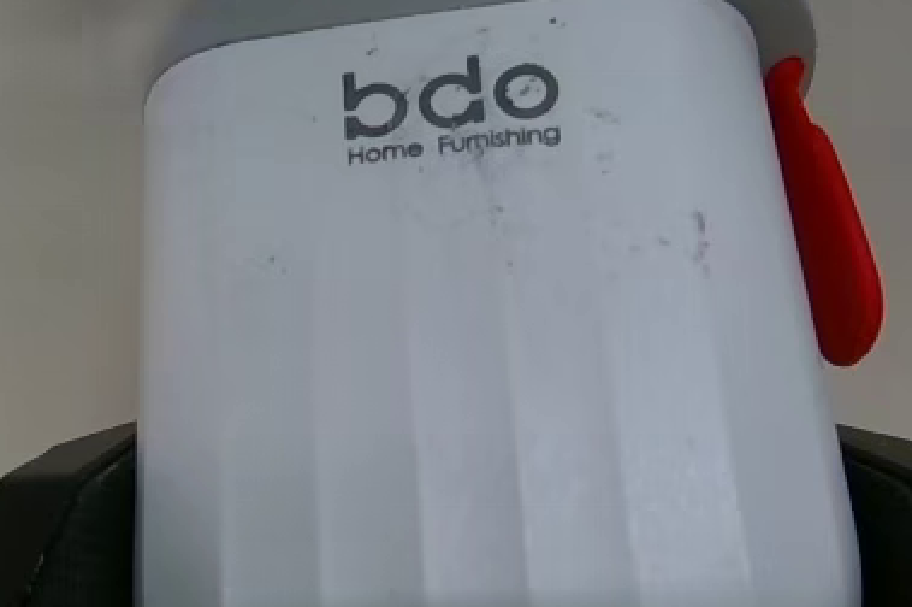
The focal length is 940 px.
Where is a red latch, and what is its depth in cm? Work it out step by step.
Position in the image: (841, 273)
Edges: (796, 57), (859, 359)
Apparent span = sqrt((859 - 796)**2 + (359 - 57)**2) = 309 px
True span ~ 3.2 cm
Depth = focal length * true span / apparent span = 940 * 3.2 / 309 = 9.7 cm
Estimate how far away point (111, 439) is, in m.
0.091
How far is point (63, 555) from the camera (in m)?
0.070
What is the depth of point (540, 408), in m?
0.071
